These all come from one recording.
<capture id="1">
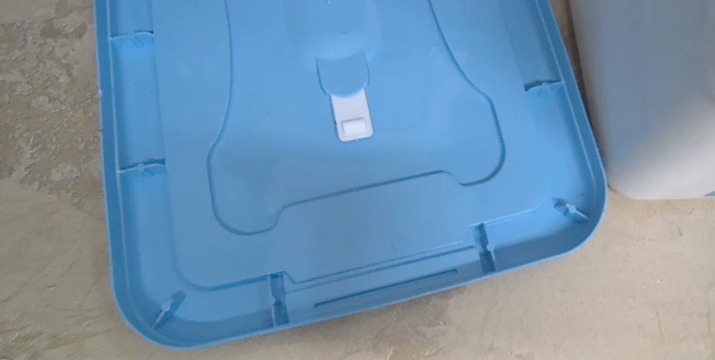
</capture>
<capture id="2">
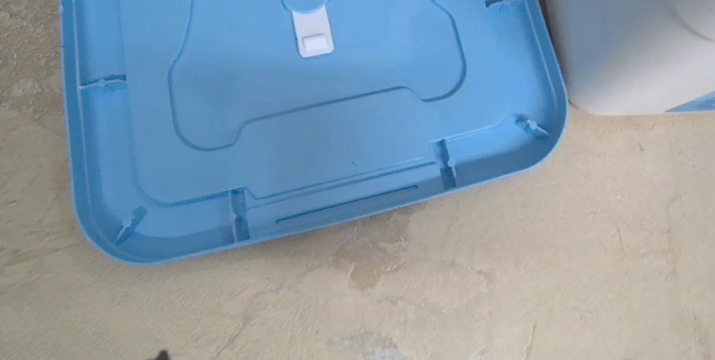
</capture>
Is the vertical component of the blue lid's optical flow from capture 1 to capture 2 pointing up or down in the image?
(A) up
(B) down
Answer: (A) up
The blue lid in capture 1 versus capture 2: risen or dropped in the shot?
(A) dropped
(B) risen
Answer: (A) dropped
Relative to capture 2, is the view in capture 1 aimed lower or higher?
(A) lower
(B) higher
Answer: (B) higher
